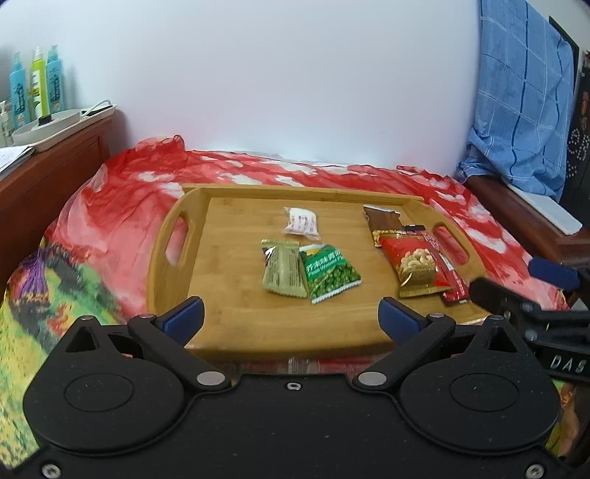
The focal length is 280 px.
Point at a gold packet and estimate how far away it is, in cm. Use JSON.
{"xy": [283, 268], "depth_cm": 25.9}
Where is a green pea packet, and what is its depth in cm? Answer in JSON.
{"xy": [329, 272], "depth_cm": 24.8}
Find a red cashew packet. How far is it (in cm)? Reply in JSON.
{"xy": [414, 264], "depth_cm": 25.3}
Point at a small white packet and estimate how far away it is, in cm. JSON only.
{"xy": [301, 220], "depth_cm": 31.7}
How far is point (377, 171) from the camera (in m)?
0.586
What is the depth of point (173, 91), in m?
0.545
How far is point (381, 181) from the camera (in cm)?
52.9
